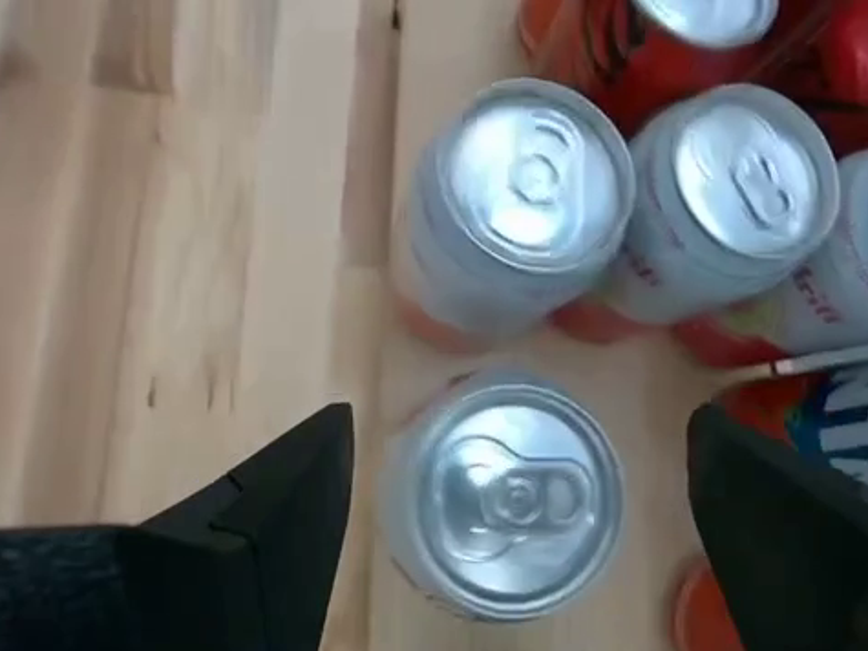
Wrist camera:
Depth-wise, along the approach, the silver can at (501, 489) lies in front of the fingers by 2.2 cm.
